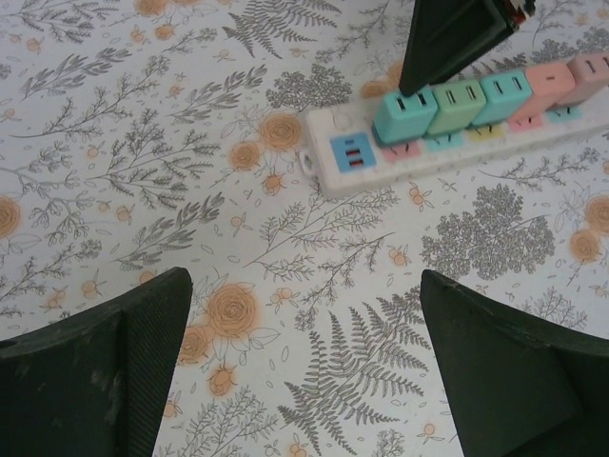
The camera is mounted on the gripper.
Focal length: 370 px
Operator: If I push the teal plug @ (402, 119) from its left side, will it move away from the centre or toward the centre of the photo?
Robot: away from the centre
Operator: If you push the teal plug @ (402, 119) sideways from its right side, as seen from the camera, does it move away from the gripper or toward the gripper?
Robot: toward the gripper
